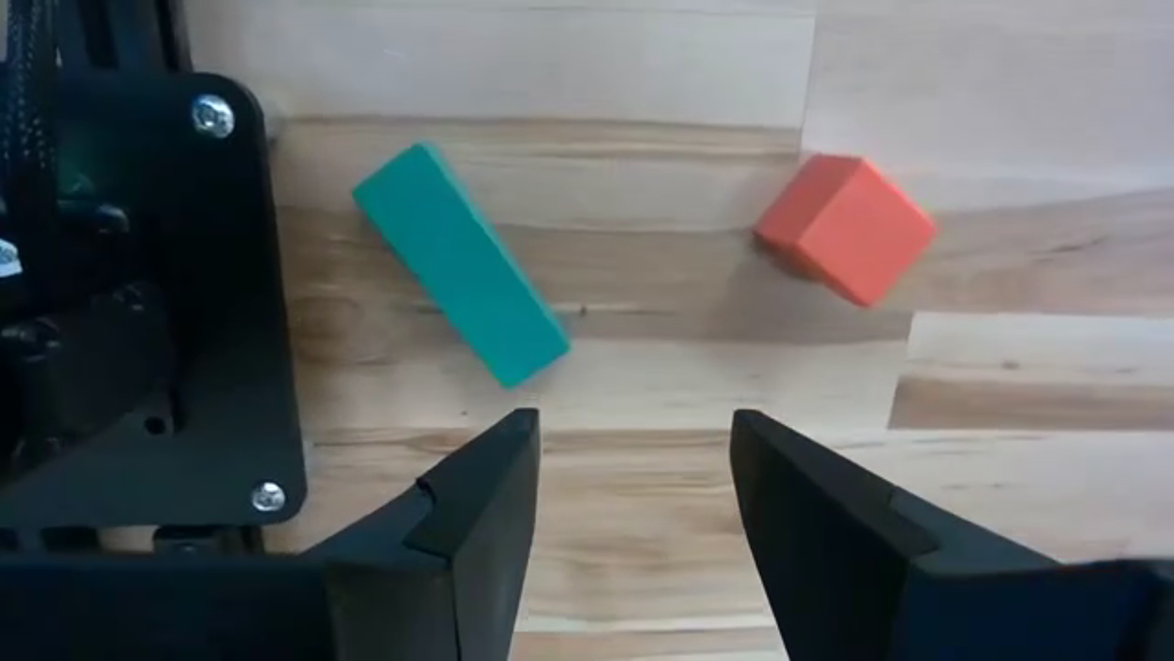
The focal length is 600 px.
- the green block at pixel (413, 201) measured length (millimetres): 72
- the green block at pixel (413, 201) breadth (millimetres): 26
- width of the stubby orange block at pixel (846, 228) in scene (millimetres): 40
